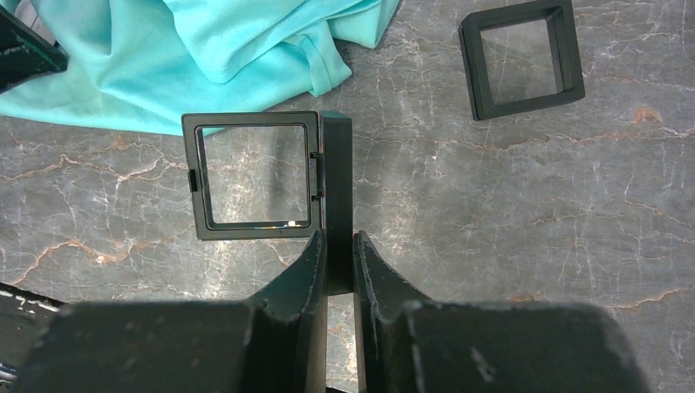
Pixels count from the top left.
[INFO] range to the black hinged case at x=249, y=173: 0.266 meters
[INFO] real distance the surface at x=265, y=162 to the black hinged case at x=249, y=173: 0.015 meters
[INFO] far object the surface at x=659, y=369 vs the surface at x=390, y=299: the surface at x=659, y=369
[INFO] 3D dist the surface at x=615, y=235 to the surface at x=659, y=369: 0.108 meters
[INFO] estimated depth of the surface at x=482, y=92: 0.246 meters
